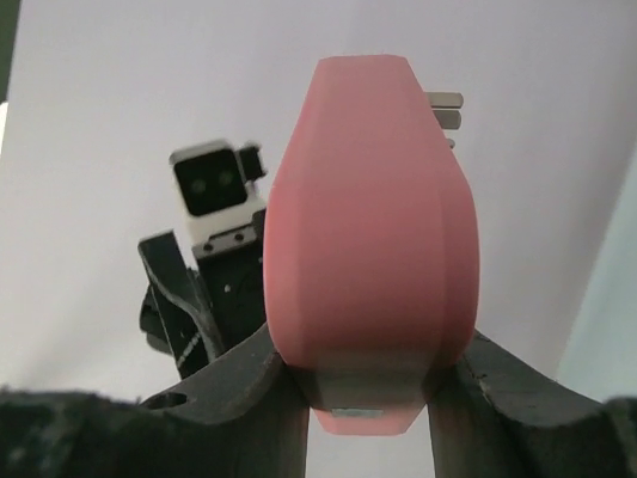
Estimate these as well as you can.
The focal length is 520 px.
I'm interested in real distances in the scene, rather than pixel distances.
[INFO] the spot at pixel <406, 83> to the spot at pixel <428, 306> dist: 0.057m
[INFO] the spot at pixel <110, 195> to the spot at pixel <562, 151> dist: 0.722m
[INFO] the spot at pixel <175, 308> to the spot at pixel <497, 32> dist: 0.679m
